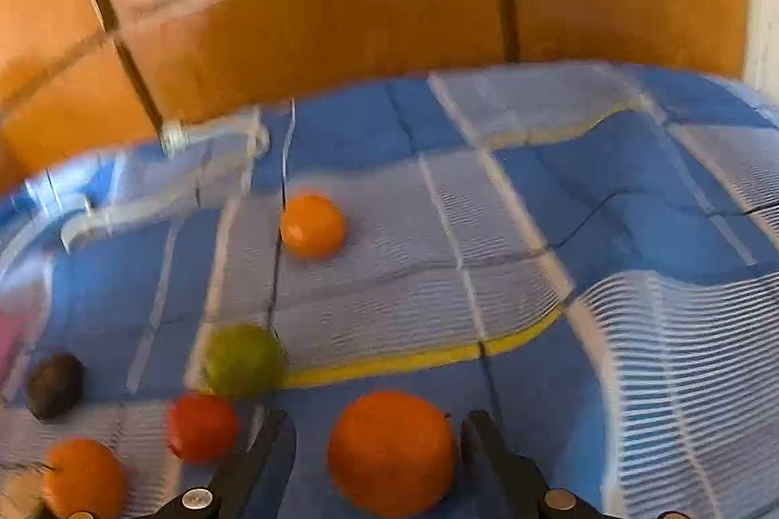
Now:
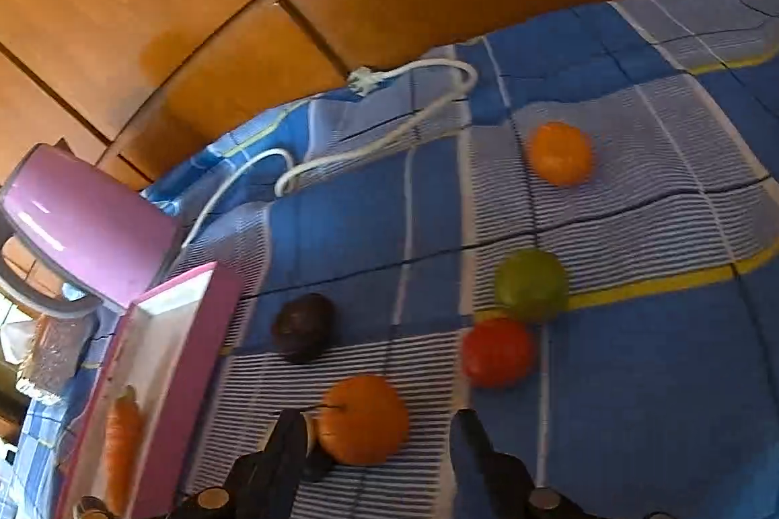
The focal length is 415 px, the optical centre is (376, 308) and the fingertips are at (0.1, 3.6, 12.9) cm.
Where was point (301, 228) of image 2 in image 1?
[75, 285]
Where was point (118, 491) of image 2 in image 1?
out of view
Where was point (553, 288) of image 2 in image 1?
[260, 366]
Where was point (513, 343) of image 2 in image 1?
[217, 420]
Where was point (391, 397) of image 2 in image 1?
[110, 461]
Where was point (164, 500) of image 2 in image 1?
out of view
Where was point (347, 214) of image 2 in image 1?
[114, 276]
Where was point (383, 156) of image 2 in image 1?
[158, 221]
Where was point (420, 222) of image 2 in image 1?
[172, 290]
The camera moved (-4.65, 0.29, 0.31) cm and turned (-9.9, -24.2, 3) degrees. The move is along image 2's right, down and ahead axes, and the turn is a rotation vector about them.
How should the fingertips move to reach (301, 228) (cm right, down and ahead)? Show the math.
In image 1: (75, 285)
Lens distortion: too large to triangulate
Estimated depth: about 30.5 cm
Right of the camera: about -5.7 cm
Down from the camera: about -6.1 cm
Offset = (right, down, depth) - fingertips = (-5.7, -6.1, 30.5) - (0.1, 3.6, 12.9) = (-5.8, -9.7, 17.6) cm
Between the fingers? no
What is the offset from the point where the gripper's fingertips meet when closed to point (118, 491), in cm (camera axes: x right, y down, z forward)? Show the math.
In image 1: out of view, so can't triangulate
Estimated depth: about 25.8 cm
Right of the camera: about -20.4 cm
Down from the camera: about 14.5 cm
Offset = (right, down, depth) - fingertips = (-20.4, 14.5, 25.8) - (0.1, 3.6, 12.9) = (-20.5, 10.9, 12.9) cm
Between the fingers? no
